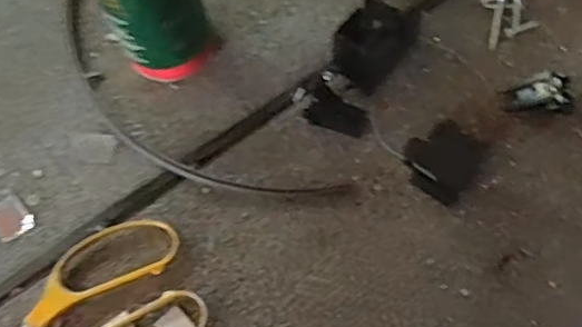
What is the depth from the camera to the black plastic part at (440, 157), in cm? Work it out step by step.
Opposite edges: (409, 139), (472, 185)
Physical size across the view: about 5.2 cm
Apparent size = sqrt((472 - 409)^2 + (185 - 139)^2) = 78 px
Focal length: about 650 px
Distance = focal length * physical size / apparent size = 650 * 5.2 / 78 = 43.3 cm
